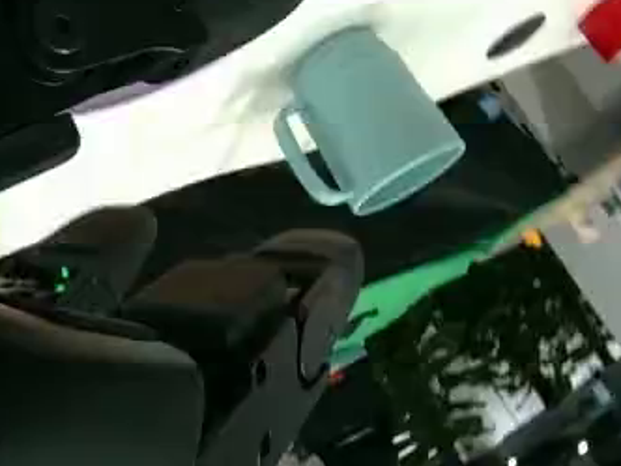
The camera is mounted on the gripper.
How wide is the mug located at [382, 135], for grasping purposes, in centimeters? Around 9.1 cm.
